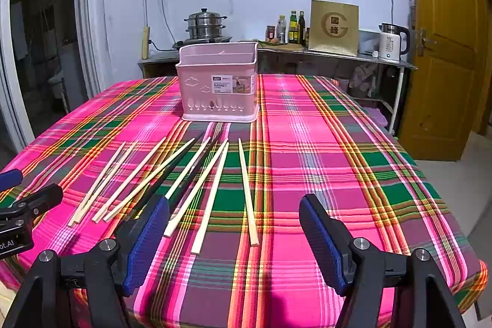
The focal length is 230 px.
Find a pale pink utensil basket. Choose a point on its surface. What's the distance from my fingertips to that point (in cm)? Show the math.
Where the fingertips would meet: at (234, 203), depth ≈ 12.9 cm
Pale pink utensil basket: at (215, 73), depth ≈ 39.1 cm
Forward = object depth − fingertip depth = 39.1 − 12.9 = 26.2 cm
Right of the fingertips ≈ -3.0 cm
Down from the fingertips ≈ -15.2 cm
Straight-line distance = √(forward² + right² + down²) = √(26.2² + (-3.0)² + (-15.2)²) = 30.4 cm
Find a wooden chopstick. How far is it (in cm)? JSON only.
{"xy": [197, 245], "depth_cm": 19.4}
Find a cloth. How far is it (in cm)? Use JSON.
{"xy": [236, 304], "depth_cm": 14.3}
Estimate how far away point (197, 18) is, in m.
1.382
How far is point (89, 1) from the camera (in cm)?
97.9
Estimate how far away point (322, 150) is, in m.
0.326
